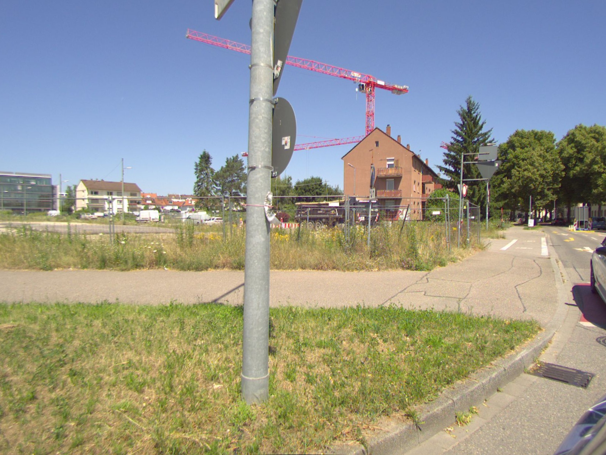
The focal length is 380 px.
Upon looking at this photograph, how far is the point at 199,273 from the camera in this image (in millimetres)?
9310

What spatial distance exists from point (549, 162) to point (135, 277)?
6880 cm

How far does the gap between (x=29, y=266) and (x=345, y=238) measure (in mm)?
8576

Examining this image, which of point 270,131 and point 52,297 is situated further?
point 52,297

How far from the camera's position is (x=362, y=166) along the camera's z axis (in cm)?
5162

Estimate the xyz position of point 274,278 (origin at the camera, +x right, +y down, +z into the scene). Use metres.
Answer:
(-0.66, 1.12, 8.68)

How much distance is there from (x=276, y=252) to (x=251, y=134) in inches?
296

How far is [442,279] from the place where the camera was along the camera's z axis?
8.86m

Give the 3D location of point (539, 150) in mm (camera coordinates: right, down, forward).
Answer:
(39109, -12284, 62635)

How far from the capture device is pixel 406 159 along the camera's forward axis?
4907 centimetres

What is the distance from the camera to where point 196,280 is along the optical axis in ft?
27.4

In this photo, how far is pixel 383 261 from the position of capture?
403 inches

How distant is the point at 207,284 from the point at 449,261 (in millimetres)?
7119

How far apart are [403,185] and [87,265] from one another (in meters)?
44.1

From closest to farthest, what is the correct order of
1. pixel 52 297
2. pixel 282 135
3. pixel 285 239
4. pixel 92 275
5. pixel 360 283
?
pixel 282 135 → pixel 52 297 → pixel 360 283 → pixel 92 275 → pixel 285 239

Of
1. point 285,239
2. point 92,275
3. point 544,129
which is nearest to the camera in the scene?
point 92,275

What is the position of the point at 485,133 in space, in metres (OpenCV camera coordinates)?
(26.49, -13.11, 54.65)

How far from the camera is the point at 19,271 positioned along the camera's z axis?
9494mm

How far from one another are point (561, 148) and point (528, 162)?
956cm

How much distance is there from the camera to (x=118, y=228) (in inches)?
466

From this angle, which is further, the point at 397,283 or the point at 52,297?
the point at 397,283

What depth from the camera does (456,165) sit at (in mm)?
57043

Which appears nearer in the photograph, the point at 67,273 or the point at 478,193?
the point at 67,273
